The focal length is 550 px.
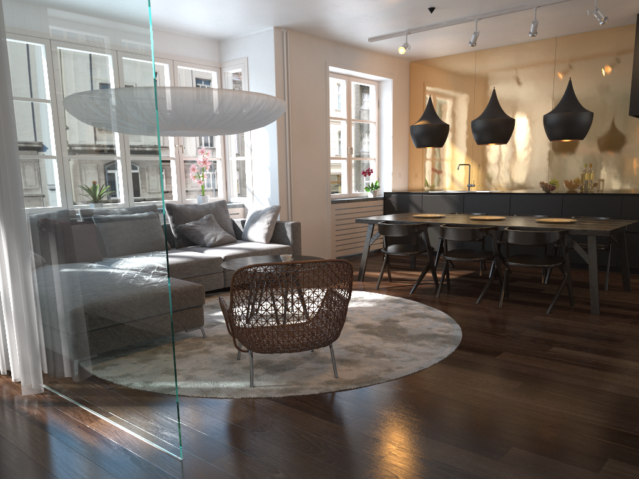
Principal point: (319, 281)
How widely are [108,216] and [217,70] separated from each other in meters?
5.03

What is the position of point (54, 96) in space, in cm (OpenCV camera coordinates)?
(-120, -84, 251)

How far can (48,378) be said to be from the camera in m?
3.06

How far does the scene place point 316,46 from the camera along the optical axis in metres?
6.73

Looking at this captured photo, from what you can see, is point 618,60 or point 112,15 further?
point 618,60

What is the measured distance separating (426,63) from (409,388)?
21.1 ft

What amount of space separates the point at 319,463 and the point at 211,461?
0.44 meters

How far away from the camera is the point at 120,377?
8.23 ft

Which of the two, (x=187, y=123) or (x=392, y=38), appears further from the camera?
(x=392, y=38)

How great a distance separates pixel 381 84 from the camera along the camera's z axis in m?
8.11

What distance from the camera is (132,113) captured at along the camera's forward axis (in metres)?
2.12

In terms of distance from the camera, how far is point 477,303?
4.90m

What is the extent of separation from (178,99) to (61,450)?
194 cm

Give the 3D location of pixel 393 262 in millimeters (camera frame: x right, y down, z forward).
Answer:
(968, -237, 7225)

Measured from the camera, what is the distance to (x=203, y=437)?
247 cm

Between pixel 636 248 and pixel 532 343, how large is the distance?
319cm

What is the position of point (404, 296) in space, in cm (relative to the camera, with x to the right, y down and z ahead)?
(80, 15, 523)

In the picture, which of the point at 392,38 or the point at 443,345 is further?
the point at 392,38

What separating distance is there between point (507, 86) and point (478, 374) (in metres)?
5.49

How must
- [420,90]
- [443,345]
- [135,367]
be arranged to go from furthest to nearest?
1. [420,90]
2. [443,345]
3. [135,367]

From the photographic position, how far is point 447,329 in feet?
13.4

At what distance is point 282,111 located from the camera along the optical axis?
12.4 ft

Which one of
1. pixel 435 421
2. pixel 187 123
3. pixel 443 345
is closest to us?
pixel 435 421
